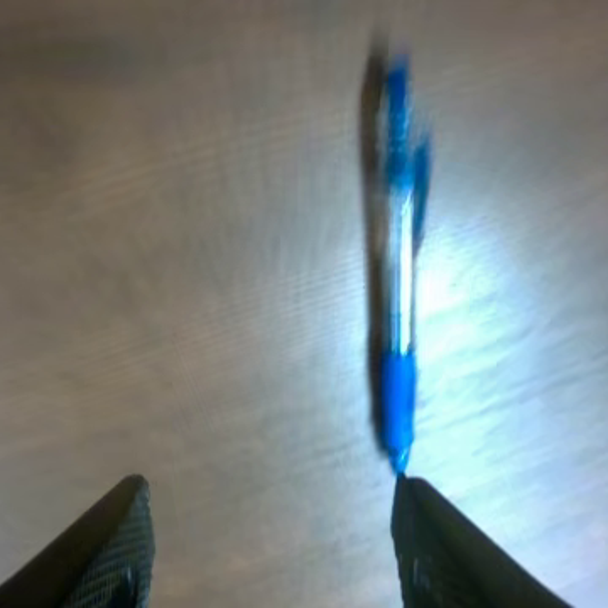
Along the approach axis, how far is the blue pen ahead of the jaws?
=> 9.7cm
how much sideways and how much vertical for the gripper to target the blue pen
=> 3.9cm to the right and 4.5cm up
